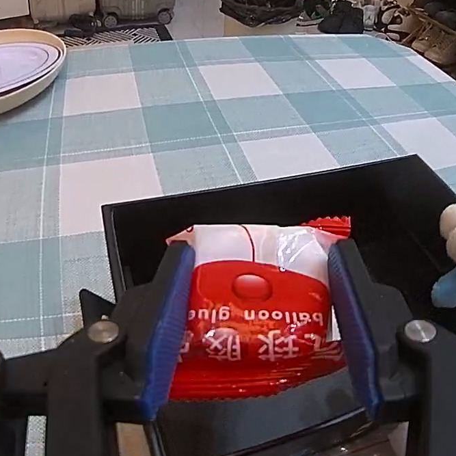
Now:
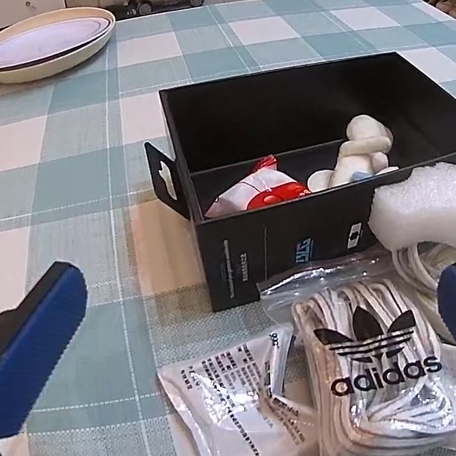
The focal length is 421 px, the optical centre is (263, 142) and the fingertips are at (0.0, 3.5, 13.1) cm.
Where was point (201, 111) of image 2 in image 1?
[153, 236]
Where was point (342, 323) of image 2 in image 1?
out of view
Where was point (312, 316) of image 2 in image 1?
out of view
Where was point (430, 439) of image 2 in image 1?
out of view
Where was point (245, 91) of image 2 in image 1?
[208, 209]
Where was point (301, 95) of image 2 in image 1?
[282, 210]
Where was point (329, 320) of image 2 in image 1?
out of view
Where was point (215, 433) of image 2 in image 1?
out of view
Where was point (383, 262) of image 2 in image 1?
[383, 451]
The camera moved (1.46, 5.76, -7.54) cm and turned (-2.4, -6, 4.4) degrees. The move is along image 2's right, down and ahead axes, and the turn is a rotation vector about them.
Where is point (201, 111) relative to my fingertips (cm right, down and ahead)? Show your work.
In image 1: (153, 236)
Lens distortion: small
Without the rotation = (153, 236) rotated by (2.4, 6, -4.4) degrees = (206, 222)
Shift in y = 222 − 111 = 111 px
Pixels from centre = 222 − 142 = 80 px
Depth = (focal length × move down − pixels from centre × move ahead) / shift = (421 × 5.76 − 80 × (-7.54)) / 111 = (2424.96 − (-603.2)) / 111 = 3028.16 / 111 = 27.3 cm
Right of the camera = (x − centre x) × depth / focal length = (201 − 263) × 27.3 / 421 = -4.0 cm
Down from the camera = (y − centre y) × depth / focal length = (111 − 142) × 27.3 / 421 = -2.0 cm
Offset = (right, down, depth) − fingertips = (-4.0, -2.0, 27.3) − (0.0, 3.5, 13.1) = (-4.0, -5.5, 14.2) cm
Is that point where the fingertips would close? no
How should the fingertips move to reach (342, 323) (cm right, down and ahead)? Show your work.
In image 1: out of view, so can't triangulate
Depth by eye ≈ 16.5 cm
Right of the camera ≈ 3.4 cm
Down from the camera ≈ 7.7 cm
Offset = (right, down, depth) − fingertips = (3.4, 7.7, 16.5) − (0.0, 3.5, 13.1) = (3.4, 4.2, 3.4) cm
Is that point where the fingertips would close? no
